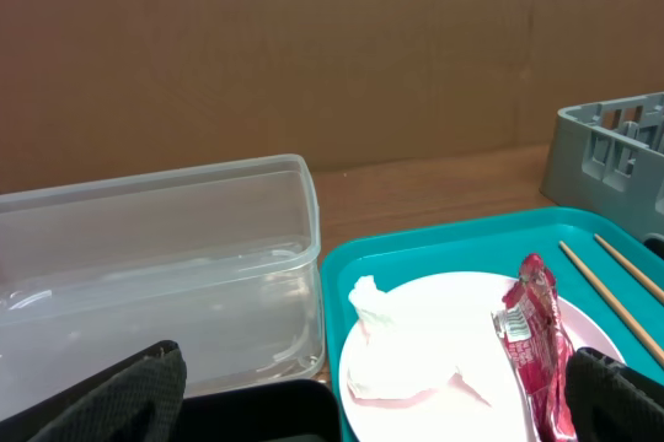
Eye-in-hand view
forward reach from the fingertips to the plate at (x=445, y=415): 103 mm.
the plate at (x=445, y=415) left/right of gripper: Right.
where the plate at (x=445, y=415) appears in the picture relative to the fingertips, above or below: Below.
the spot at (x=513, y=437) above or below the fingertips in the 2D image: Below.
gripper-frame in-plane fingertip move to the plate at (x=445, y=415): Right: 44 mm, down: 151 mm.
